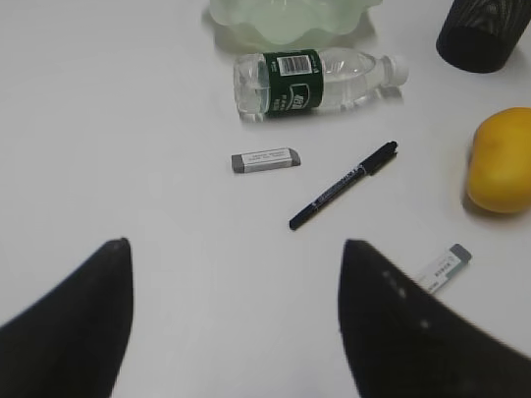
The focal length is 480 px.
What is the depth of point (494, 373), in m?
0.07
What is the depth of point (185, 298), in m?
0.36
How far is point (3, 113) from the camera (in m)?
0.49
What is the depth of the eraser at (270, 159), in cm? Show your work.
Physical size ~ 6.5 cm
Endpoints: (231, 165), (298, 155)
Size in pixels = sqrt((298 - 231)**2 + (165 - 155)**2) = 68 px
Distance = focal length * physical size / size in pixels = 480 * 6.5 / 68 = 45.9 cm
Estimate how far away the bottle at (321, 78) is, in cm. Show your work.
Physical size ~ 17.5 cm
Endpoints: (235, 86), (408, 72)
Size in pixels = sqrt((408 - 235)**2 + (86 - 72)**2) = 174 px
Distance = focal length * physical size / size in pixels = 480 * 17.5 / 174 = 48.3 cm
